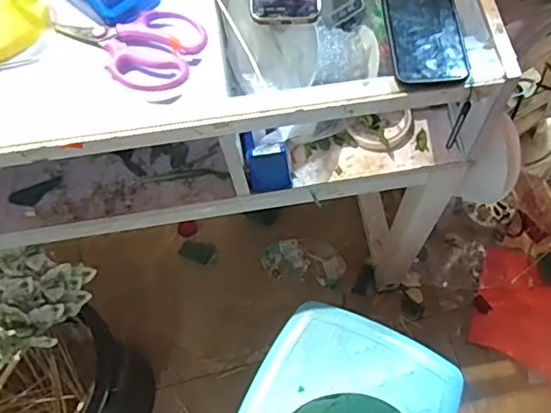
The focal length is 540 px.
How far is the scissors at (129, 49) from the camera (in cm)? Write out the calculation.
Edges: (56, 25), (207, 43)
Actual size across the view ≈ 15.2 cm
Apparent size = √((207 - 56)² + (43 - 25)²) = 152 px
Distance = focal length × actual size / apparent size = 540 × 15.2 / 152 = 54.0 cm
